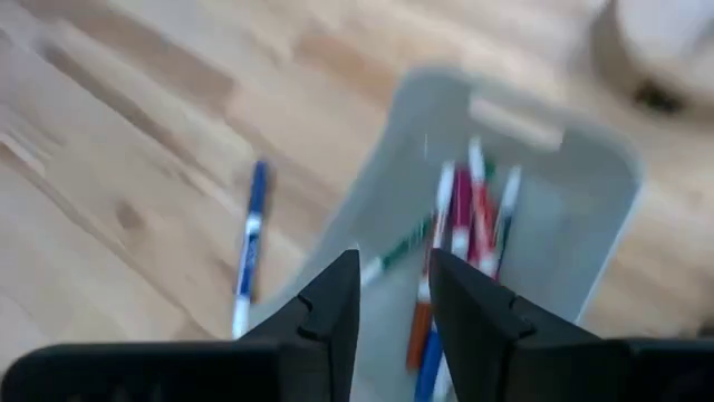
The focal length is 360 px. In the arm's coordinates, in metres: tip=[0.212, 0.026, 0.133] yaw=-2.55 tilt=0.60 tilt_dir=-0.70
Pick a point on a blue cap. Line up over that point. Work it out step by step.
Blue cap: at (261, 172)
Going straight down, the gripper lands at: (420, 274)
Offset right in the picture: about -0.126 m
Offset up in the picture: about 0.083 m
Picture right, in the arm's axes = (cos(yaw), sin(yaw)) = (cos(-2.55), sin(-2.55)) = (-0.830, -0.558)
Picture up, in the arm's axes = (-sin(yaw), cos(yaw)) = (0.558, -0.830)
Move = offset right * picture right + offset up * picture up = -0.126 * (-0.830, -0.558) + 0.083 * (0.558, -0.830) = (0.151, 0.001) m
Goal = tip + move = (0.212, 0.026) + (0.151, 0.001) = (0.363, 0.027) m
Length of the move = sqrt(0.151^2 + 0.001^2) = 0.151 m
Lined up to begin with (within 0.02 m)? 0.151 >= 0.02, so no
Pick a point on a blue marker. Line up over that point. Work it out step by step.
Blue marker: at (253, 219)
Going straight down, the gripper lands at: (420, 274)
Offset right in the picture: about -0.128 m
Offset up in the picture: about 0.043 m
Picture right, in the arm's axes = (cos(yaw), sin(yaw)) = (cos(-2.55), sin(-2.55)) = (-0.830, -0.558)
Picture up, in the arm's axes = (-sin(yaw), cos(yaw)) = (0.558, -0.830)
Move = offset right * picture right + offset up * picture up = -0.128 * (-0.830, -0.558) + 0.043 * (0.558, -0.830) = (0.130, 0.036) m
Goal = tip + move = (0.212, 0.026) + (0.130, 0.036) = (0.342, 0.062) m
Length of the move = sqrt(0.130^2 + 0.036^2) = 0.135 m
Lined up to begin with (within 0.02 m)? 0.135 >= 0.02, so no
